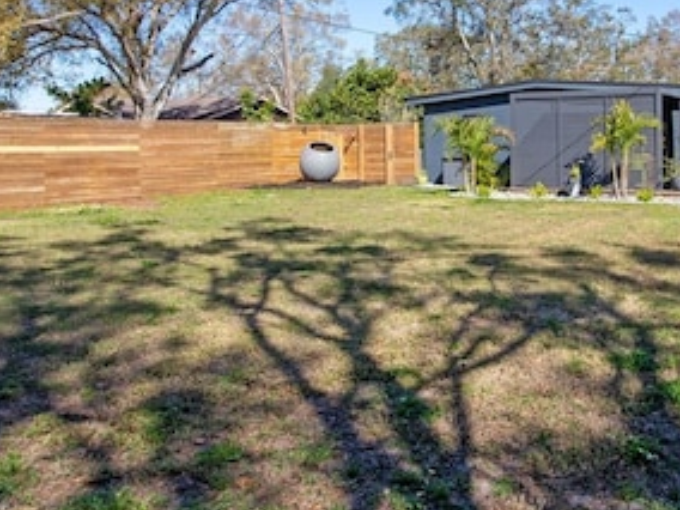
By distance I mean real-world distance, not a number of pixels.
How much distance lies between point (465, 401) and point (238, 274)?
150 inches

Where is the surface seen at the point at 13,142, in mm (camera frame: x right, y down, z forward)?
(-5351, -1994, 13268)

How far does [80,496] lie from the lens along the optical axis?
9.66 ft

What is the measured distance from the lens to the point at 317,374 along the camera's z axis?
13.4 feet

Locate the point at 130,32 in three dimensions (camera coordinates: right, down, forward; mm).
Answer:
(-6931, -7662, 25363)

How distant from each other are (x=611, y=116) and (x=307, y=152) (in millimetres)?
7934

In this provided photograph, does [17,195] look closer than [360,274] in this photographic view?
No

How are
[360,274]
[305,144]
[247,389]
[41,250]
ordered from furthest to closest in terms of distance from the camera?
[305,144]
[41,250]
[360,274]
[247,389]

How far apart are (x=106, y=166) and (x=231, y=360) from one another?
433 inches

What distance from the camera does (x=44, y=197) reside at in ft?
45.2

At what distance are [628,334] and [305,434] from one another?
7.35 feet

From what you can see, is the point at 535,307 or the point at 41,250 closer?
the point at 535,307

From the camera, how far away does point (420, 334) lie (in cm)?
468

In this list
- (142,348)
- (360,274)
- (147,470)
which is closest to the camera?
(147,470)

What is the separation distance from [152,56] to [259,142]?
32.9 ft

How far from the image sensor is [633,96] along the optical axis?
1455cm

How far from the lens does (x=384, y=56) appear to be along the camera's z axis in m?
34.7

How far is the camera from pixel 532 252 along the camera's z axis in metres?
7.50

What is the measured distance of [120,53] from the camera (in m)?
26.8

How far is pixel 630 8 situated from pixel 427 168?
1902 cm

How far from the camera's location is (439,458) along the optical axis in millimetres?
2961

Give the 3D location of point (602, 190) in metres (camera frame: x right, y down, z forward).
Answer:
(5.47, -1.31, 14.10)

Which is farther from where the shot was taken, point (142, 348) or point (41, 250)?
point (41, 250)
